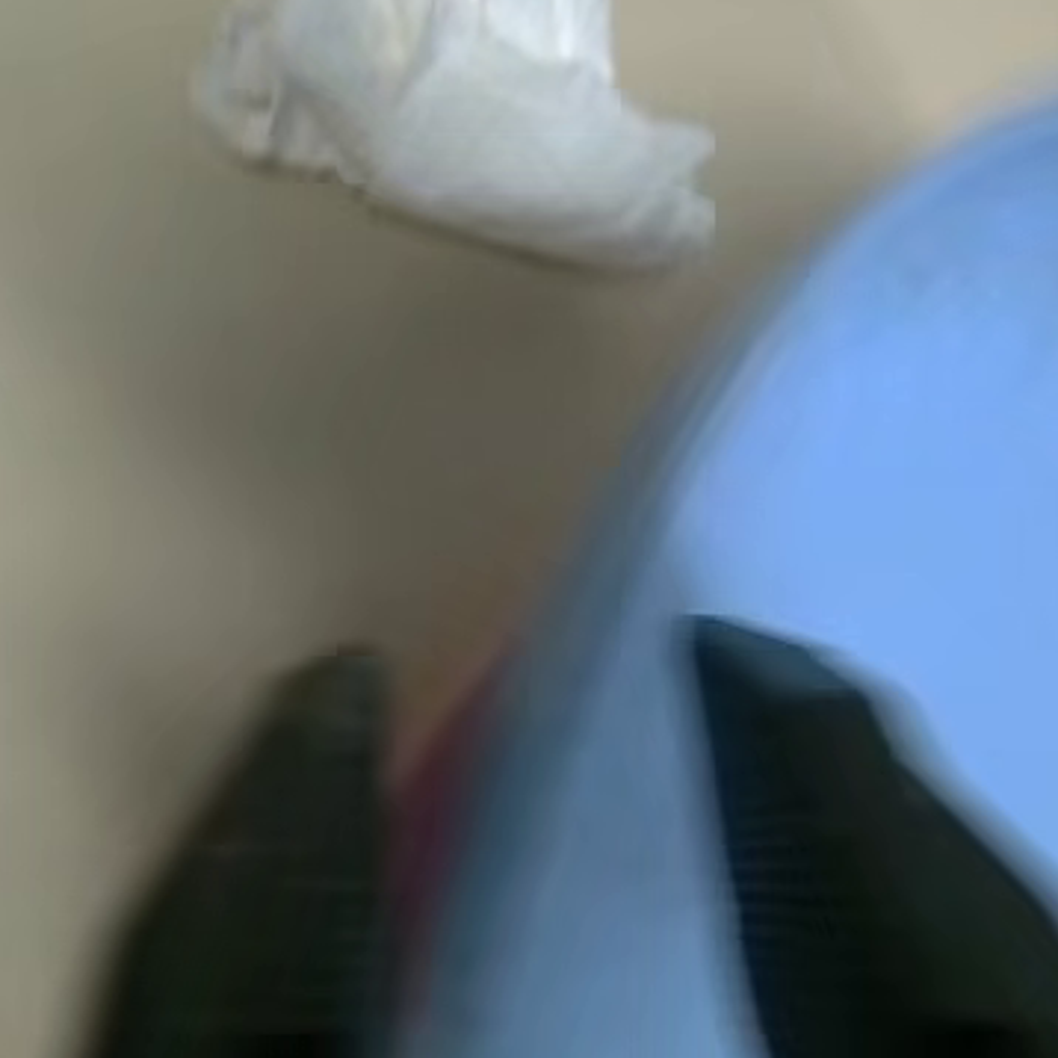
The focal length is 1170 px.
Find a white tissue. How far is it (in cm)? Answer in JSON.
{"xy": [427, 63], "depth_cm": 15.0}
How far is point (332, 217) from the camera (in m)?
0.16
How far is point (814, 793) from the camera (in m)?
0.07
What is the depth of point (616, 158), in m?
0.16
